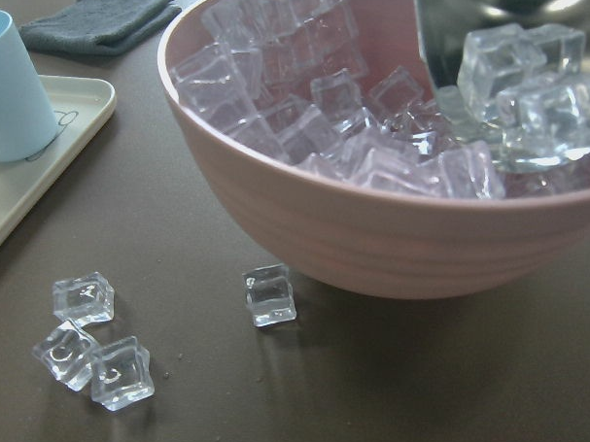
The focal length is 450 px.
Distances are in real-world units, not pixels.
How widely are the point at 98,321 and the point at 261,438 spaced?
106 millimetres

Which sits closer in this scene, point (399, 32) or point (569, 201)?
point (569, 201)

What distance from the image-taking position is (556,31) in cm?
17.3

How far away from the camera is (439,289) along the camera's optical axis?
150 mm

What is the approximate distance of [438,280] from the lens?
0.14 m

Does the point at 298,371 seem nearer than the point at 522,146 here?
No

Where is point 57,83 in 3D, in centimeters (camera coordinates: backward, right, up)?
(-37.9, -20.0, 11.7)

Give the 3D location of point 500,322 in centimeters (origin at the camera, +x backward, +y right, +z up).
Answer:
(-20.8, 9.4, -4.6)

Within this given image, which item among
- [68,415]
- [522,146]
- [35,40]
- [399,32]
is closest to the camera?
[522,146]

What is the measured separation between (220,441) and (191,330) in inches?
2.19

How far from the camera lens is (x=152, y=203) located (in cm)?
28.4

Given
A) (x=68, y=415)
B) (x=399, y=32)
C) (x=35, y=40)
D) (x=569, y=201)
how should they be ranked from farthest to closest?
1. (x=35, y=40)
2. (x=399, y=32)
3. (x=68, y=415)
4. (x=569, y=201)

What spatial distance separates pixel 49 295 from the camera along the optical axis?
0.25 meters

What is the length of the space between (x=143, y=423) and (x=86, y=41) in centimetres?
35.5

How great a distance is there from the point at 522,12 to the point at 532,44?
1.7 cm

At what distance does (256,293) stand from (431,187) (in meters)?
0.11

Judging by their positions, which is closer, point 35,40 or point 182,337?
point 182,337

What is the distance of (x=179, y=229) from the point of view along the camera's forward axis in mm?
267

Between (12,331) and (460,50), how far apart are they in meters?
0.26

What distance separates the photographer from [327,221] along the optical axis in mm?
129

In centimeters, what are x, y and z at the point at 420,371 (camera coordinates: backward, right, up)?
(-19.8, 5.5, -6.6)

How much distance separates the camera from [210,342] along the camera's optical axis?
0.717 feet

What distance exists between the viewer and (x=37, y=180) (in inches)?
11.54
